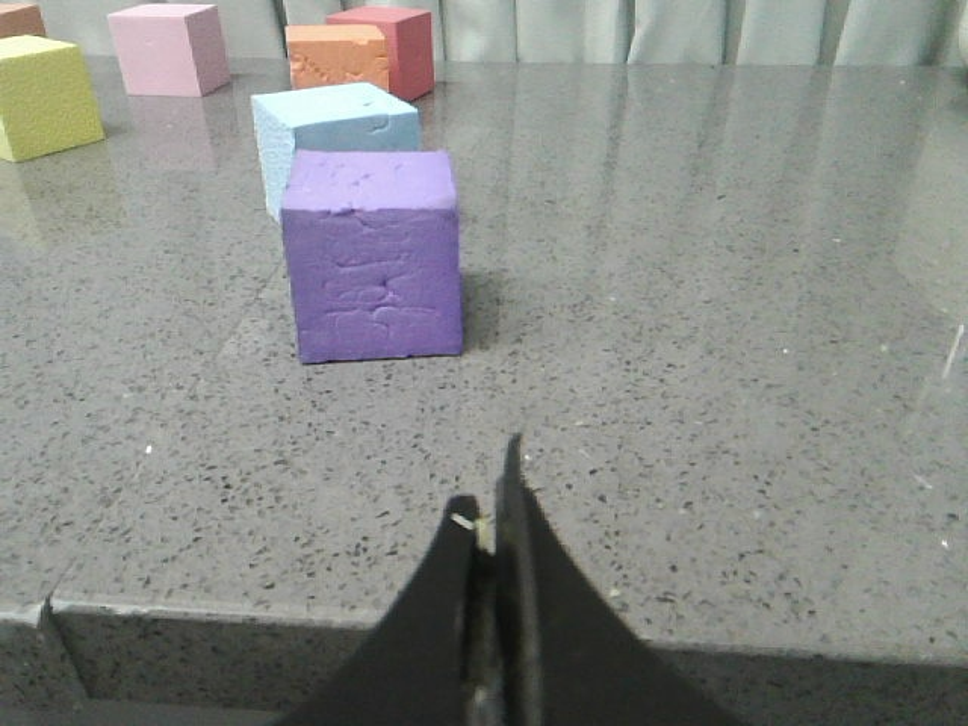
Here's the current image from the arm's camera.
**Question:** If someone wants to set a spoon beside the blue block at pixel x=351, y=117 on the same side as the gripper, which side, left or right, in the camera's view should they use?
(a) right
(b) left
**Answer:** a

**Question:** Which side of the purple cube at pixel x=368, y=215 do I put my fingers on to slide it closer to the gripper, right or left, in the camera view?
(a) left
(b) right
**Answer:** a

